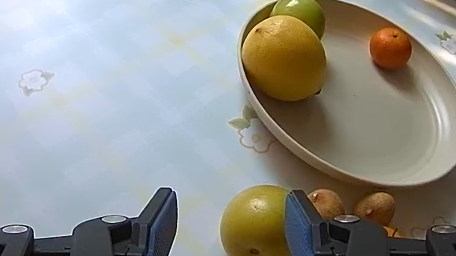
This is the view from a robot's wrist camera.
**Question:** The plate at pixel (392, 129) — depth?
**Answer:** 33.9 cm

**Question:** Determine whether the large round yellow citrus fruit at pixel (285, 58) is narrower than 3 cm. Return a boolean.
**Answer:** false

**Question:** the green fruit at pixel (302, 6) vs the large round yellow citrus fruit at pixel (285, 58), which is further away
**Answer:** the green fruit

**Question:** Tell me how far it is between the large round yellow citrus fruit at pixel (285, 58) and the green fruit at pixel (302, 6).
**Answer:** 6.9 cm

